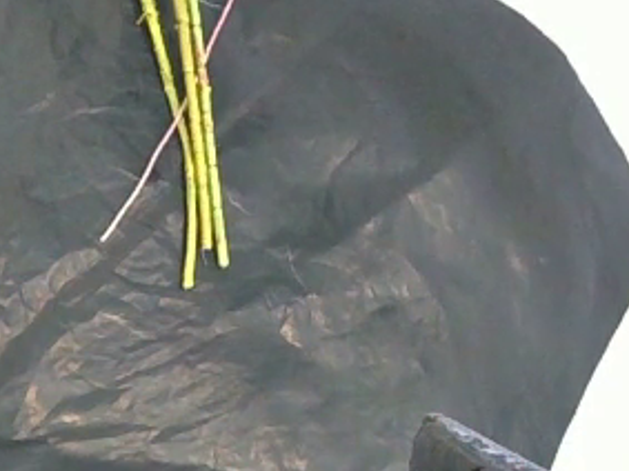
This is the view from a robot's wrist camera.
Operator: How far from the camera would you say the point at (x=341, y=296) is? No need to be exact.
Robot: Looks like 467 mm.
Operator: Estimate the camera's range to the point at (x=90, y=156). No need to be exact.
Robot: Looks like 423 mm.
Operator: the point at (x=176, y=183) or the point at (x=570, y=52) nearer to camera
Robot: The point at (x=176, y=183) is in front.
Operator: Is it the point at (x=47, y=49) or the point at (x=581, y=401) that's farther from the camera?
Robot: The point at (x=581, y=401), I'd say.
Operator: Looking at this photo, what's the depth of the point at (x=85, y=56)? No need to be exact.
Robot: Maybe 445 mm.
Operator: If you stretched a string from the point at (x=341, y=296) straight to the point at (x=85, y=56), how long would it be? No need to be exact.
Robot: 183 mm or so.
